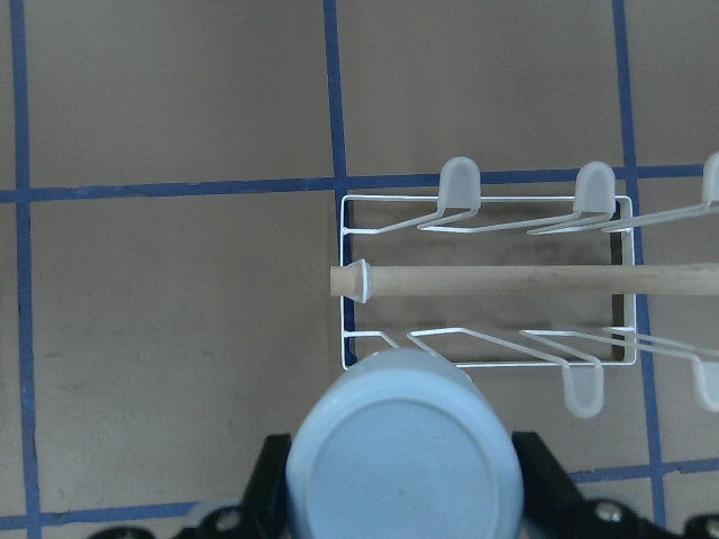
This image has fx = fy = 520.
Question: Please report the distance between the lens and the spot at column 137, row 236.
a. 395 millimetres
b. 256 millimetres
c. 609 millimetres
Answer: a.

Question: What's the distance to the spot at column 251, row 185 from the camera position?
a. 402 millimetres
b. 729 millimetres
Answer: a.

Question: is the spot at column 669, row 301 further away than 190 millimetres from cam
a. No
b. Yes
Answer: b.

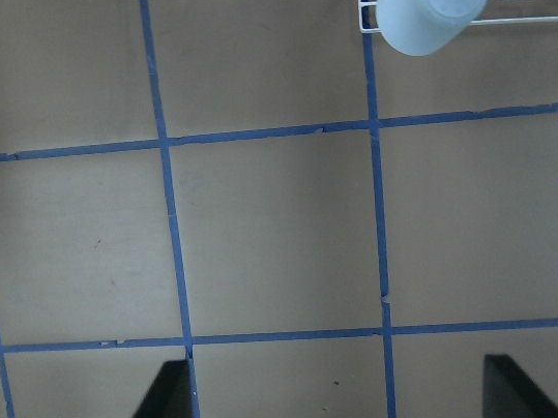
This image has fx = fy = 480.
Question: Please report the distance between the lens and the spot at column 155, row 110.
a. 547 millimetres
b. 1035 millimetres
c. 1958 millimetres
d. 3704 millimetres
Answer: a.

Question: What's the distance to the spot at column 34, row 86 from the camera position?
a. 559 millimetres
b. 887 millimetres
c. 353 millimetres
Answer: a.

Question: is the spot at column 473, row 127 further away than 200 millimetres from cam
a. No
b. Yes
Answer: b.

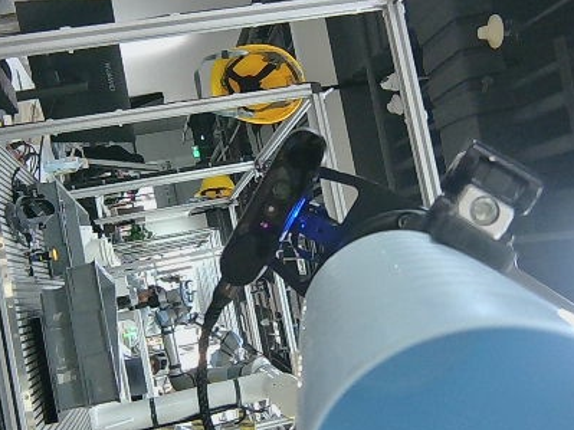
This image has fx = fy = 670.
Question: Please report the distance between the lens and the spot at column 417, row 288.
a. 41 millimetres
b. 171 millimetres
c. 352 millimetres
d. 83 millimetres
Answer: b.

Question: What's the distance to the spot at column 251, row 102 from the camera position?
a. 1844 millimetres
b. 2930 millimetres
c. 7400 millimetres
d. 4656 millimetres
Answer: a.

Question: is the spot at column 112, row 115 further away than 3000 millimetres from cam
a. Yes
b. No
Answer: b.

